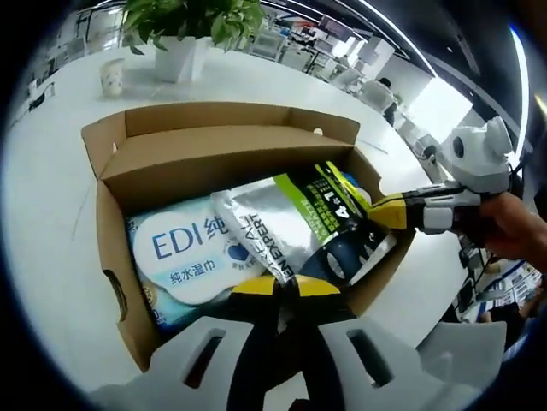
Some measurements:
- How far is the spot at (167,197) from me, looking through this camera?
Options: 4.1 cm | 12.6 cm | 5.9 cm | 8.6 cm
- 12.6 cm
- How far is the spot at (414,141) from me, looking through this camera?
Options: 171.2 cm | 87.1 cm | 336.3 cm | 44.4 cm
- 336.3 cm
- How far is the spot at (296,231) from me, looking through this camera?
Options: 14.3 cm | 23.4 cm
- 14.3 cm
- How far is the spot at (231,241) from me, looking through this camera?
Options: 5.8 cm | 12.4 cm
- 12.4 cm
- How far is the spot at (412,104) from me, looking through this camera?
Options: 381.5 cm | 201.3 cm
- 381.5 cm
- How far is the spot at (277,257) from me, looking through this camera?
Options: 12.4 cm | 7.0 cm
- 12.4 cm
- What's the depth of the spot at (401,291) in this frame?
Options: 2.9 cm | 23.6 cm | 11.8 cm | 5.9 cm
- 23.6 cm
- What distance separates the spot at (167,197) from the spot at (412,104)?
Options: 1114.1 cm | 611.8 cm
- 611.8 cm
